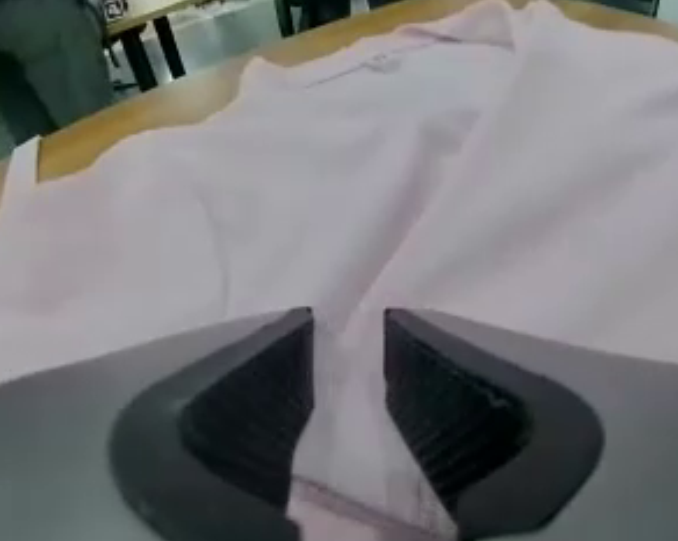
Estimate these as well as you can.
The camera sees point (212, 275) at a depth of 139mm.
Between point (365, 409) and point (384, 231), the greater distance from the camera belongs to point (384, 231).
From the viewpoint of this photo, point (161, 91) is 297mm away.
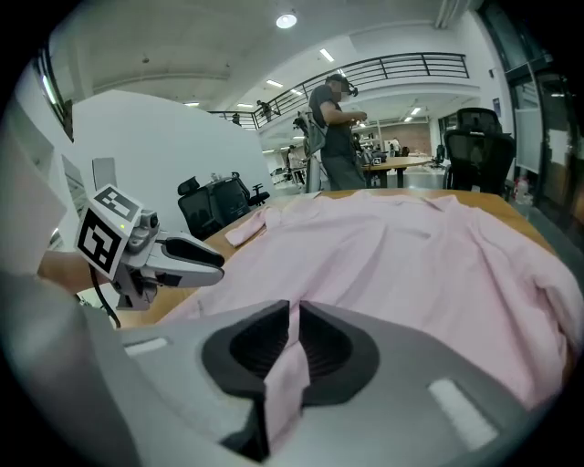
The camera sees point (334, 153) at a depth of 983mm.
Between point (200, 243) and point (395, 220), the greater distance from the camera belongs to point (395, 220).
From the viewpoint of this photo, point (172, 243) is 162mm away.
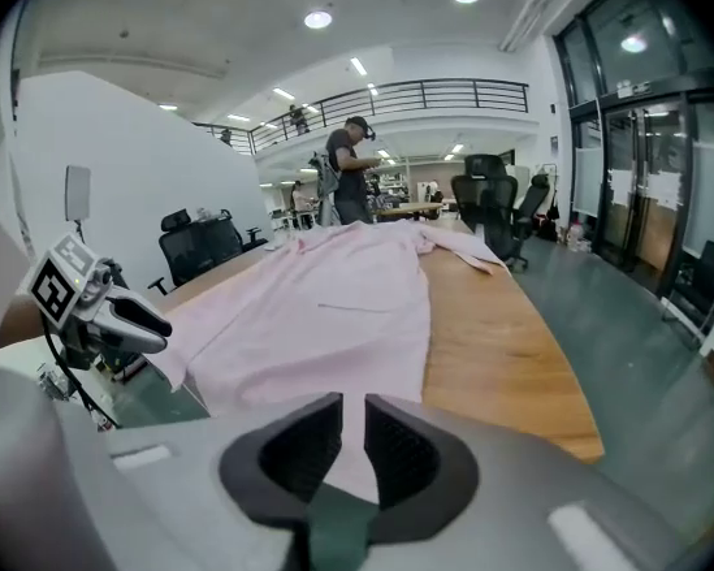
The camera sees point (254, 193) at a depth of 3696mm.
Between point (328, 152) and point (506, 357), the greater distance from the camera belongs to point (328, 152).
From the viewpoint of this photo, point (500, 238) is 1310mm away.
